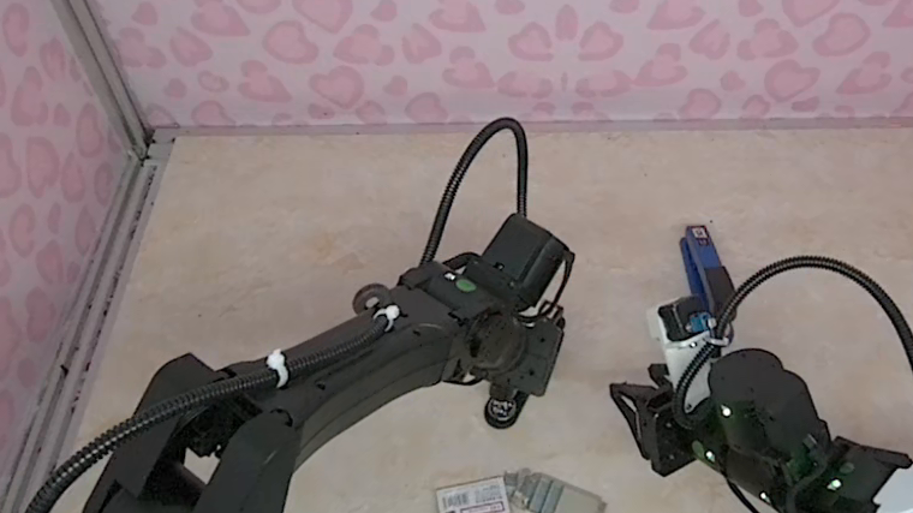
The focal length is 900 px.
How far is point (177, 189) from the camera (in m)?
1.183
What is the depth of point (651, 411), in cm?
74.7
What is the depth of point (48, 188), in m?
1.063
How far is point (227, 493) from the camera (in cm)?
47.2
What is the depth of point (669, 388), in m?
0.768
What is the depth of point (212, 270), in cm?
108.2
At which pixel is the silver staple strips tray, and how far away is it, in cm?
(555, 500), 90.0 cm
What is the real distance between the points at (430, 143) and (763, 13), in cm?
46.5
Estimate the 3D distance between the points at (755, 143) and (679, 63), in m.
0.156
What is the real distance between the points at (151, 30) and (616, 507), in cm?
79.8
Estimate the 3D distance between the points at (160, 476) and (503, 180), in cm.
72.6
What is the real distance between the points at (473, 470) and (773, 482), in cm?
34.7
